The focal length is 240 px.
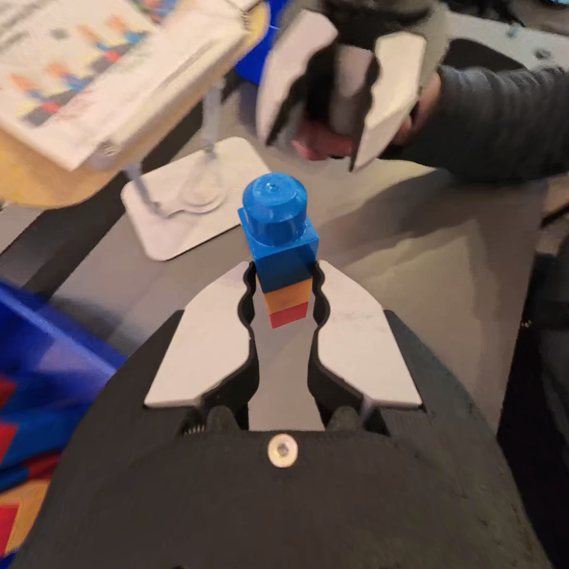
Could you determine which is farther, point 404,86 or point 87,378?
point 87,378

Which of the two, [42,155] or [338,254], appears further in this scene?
[338,254]

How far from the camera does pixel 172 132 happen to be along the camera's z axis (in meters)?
0.436

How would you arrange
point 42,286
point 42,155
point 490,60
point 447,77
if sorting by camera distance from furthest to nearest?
point 490,60, point 42,286, point 447,77, point 42,155

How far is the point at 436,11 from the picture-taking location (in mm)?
145

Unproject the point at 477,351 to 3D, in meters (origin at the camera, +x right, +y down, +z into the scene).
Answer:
(0.239, 0.082, 0.296)

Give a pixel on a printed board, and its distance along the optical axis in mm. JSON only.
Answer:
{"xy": [101, 70], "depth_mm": 188}

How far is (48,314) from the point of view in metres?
0.268

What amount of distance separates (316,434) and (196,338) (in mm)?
48

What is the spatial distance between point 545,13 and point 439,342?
10.171ft

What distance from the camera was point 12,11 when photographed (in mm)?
162

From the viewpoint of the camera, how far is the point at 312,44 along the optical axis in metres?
0.139

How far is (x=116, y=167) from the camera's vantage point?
8.03 inches

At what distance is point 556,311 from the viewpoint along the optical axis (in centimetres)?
28.0

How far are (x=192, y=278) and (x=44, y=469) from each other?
9.69 inches

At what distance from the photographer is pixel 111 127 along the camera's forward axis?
18.7cm

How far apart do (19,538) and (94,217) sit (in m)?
0.372

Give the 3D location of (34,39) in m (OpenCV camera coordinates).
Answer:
(-0.177, -0.174, 0.169)
